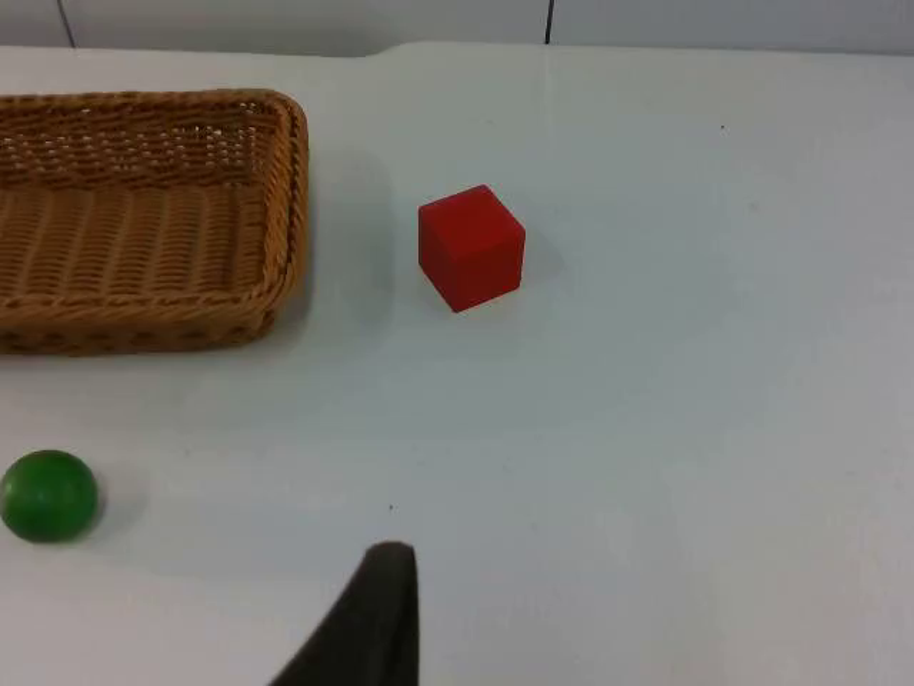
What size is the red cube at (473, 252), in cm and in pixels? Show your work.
Physical size ≈ 6.5 cm
Opposite edges: (454, 195), (490, 299)
Size in the image = √((490 − 454)² + (299 − 195)²) = 110 px
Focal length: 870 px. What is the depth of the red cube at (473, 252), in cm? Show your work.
Depth = focal length × physical size / size in the image = 870 × 6.5 / 110 = 51.4 cm
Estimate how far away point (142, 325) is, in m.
0.450
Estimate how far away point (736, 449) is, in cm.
46.5
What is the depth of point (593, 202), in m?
0.596
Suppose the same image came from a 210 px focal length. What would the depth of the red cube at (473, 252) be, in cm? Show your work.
Depth = focal length × physical size / size in the image = 210 × 6.5 / 110 = 12.4 cm
